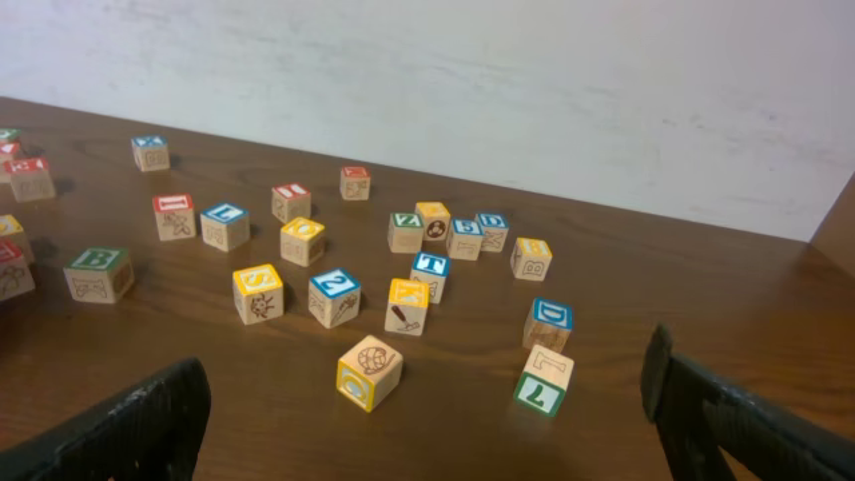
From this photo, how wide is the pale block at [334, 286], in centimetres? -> Roughly 3.9 cm.
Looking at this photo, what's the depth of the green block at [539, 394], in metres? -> Roughly 0.294 m.
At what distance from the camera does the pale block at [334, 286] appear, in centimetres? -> Roughly 32.9 cm.
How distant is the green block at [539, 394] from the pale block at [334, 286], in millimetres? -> Roughly 165 mm.
